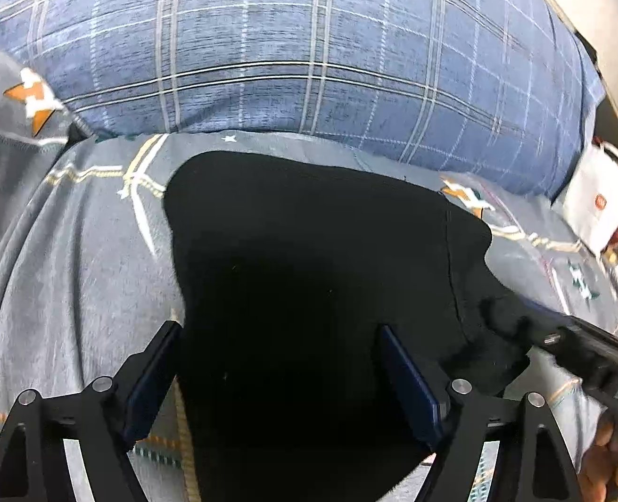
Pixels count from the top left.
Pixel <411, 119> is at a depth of 345 millimeters.
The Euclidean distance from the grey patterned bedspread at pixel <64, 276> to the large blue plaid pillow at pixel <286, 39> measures 293 millimeters.
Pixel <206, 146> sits 266 millimeters from the camera.
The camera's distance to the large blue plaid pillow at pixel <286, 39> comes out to 245 millimeters.
